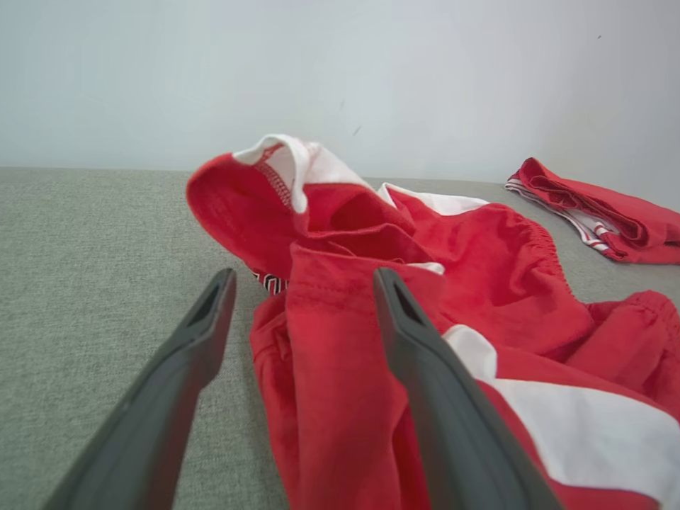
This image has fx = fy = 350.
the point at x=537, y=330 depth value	0.19 m.
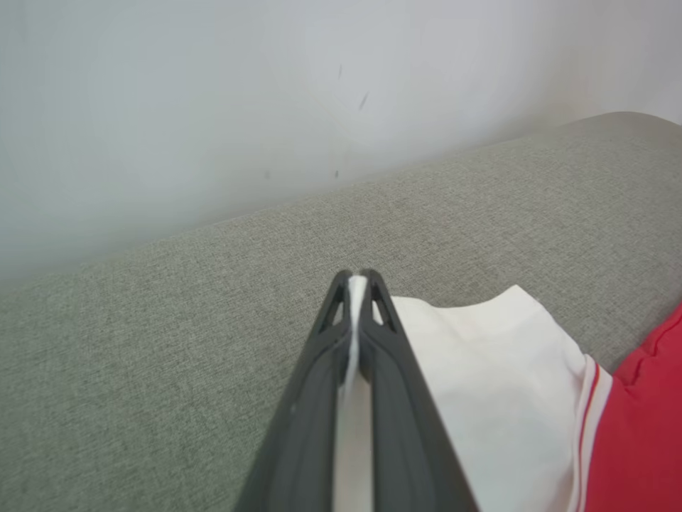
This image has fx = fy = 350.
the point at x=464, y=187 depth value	0.29 m.
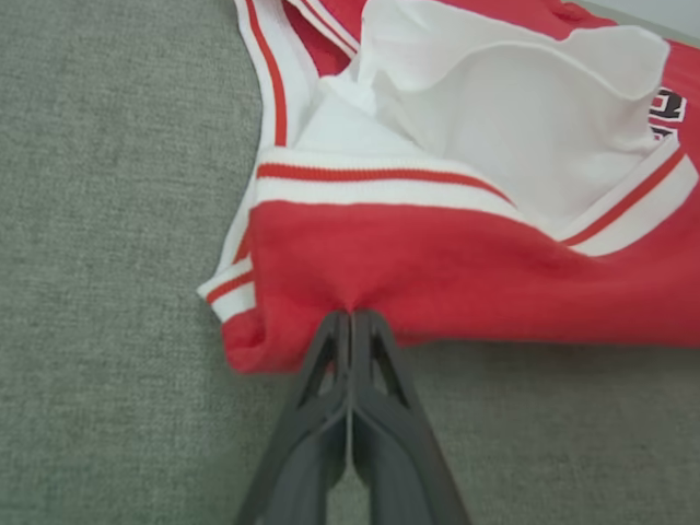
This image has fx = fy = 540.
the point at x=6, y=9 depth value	0.17 m.
